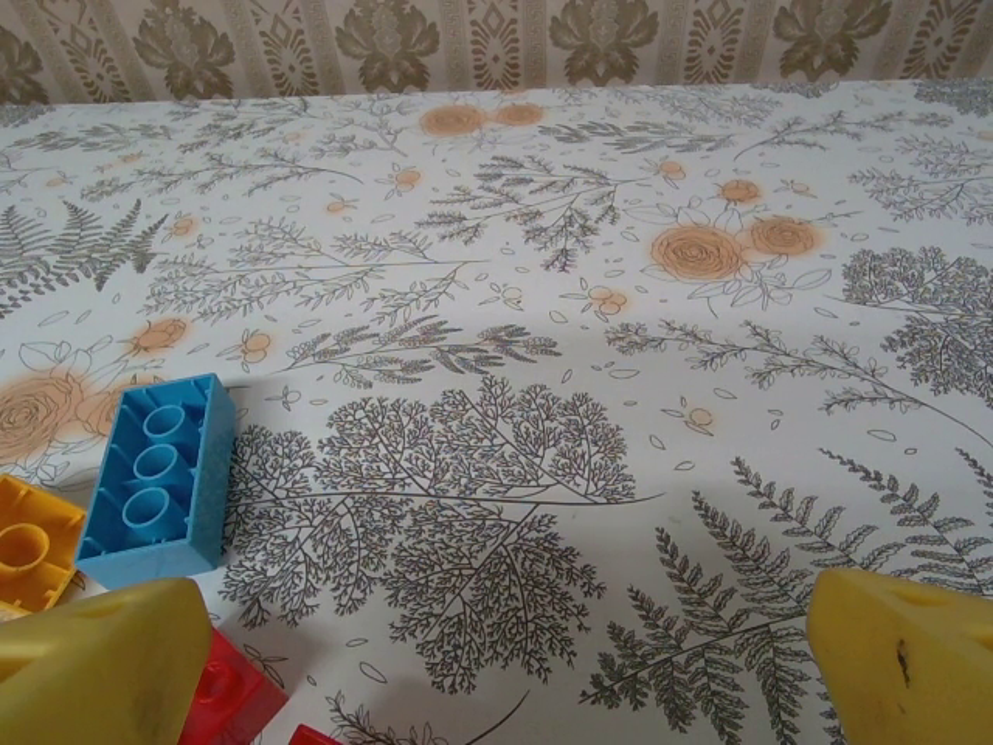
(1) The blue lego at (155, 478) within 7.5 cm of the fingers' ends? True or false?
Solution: false
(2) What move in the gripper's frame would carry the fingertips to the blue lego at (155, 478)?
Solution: left by 10.4 cm, then down by 3.3 cm, then forward by 8.0 cm
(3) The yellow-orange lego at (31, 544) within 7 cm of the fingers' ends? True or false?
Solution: false
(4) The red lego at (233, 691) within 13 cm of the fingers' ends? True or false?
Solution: true
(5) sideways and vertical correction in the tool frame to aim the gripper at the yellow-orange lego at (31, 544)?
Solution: left by 13.9 cm, then down by 4.9 cm
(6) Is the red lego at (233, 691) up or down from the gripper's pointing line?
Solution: down
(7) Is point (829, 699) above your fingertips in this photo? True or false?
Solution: false
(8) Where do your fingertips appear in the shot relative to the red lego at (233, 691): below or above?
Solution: above
